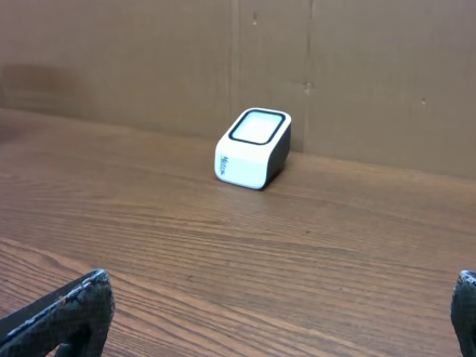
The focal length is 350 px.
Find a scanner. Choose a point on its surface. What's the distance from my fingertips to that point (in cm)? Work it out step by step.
Where the fingertips would meet: at (279, 289), depth: about 9.5 cm
Scanner: at (254, 148), depth: about 52.0 cm
Ahead = object depth - fingertip depth = 52.0 - 9.5 = 42.5 cm
Right of the fingertips: about -3.7 cm
Down from the fingertips: about -5.2 cm
Distance = sqrt(ahead^2 + right^2 + down^2) = sqrt(42.5^2 + (-3.7)^2 + (-5.2)^2) = 43.0 cm
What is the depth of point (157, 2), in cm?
66.4
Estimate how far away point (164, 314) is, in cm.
31.8
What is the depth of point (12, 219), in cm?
44.6
